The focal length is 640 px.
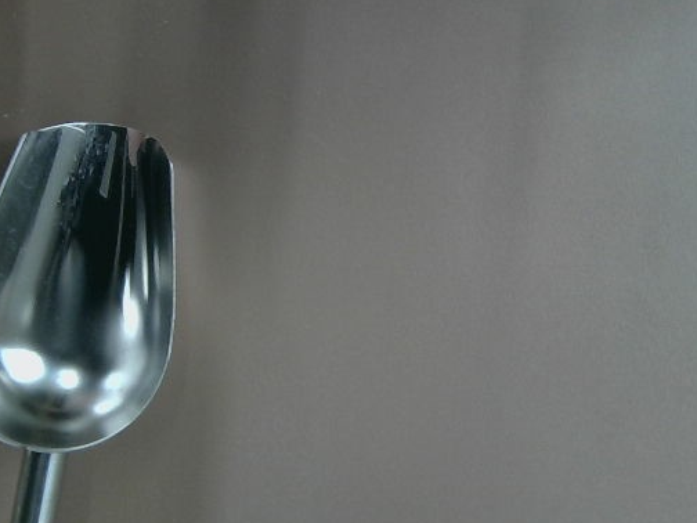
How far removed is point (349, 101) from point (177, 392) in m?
0.17

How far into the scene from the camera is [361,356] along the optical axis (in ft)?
1.07

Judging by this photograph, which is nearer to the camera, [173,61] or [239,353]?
[173,61]

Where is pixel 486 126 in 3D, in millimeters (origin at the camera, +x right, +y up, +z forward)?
(67, 66, 315)

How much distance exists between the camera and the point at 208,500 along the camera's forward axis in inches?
13.17

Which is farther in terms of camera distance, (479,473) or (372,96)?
(479,473)

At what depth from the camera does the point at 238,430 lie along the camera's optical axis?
13.00 inches

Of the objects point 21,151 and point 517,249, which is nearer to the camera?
point 21,151

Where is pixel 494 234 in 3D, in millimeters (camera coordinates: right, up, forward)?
(73, 14, 322)

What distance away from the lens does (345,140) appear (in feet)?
1.03

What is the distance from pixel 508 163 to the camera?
0.32 metres

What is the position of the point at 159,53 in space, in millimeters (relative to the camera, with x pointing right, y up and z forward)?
(-91, 100, 304)

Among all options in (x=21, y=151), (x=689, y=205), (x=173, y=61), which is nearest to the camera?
(x=21, y=151)

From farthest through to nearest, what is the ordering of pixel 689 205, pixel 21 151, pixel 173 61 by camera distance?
pixel 689 205, pixel 173 61, pixel 21 151

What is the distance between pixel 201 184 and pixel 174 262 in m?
0.04

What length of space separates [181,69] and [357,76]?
0.09 metres

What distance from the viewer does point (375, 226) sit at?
31.9 cm

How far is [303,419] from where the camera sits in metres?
0.33

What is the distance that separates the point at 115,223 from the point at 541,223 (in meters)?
0.21

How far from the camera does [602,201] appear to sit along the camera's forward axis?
1.057ft

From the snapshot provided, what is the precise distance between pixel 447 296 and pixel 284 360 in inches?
3.50

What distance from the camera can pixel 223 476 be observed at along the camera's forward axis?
333mm

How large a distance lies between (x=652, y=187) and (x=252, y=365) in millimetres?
220
